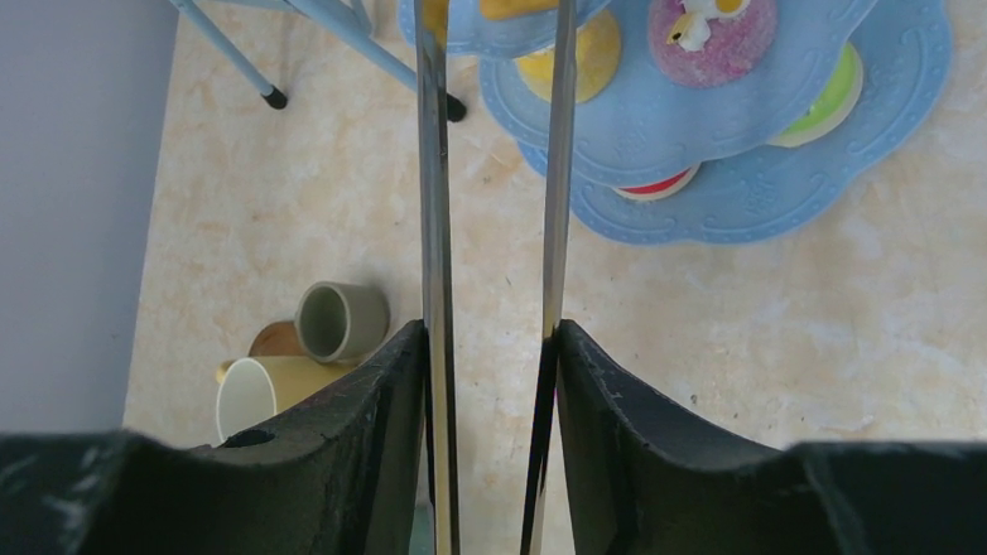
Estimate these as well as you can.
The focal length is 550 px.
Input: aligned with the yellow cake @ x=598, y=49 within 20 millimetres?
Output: no
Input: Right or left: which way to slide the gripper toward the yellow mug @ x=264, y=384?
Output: left
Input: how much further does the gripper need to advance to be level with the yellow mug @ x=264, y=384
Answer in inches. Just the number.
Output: 5
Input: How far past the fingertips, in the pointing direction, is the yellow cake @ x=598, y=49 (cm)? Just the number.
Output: 16
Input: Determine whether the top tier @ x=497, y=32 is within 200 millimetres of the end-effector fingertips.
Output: yes
